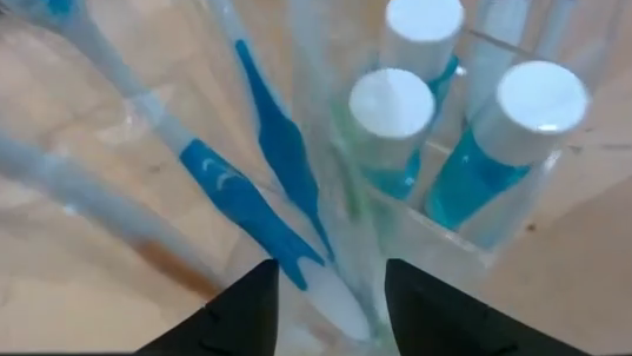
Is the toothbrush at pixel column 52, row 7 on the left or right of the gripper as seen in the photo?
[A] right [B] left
B
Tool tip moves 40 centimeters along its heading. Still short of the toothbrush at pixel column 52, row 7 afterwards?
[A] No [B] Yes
A
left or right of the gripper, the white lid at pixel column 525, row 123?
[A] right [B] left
A
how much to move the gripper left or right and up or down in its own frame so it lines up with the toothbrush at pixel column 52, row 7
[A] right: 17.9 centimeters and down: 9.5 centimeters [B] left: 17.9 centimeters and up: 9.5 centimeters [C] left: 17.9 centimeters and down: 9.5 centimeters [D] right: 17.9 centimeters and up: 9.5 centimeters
B
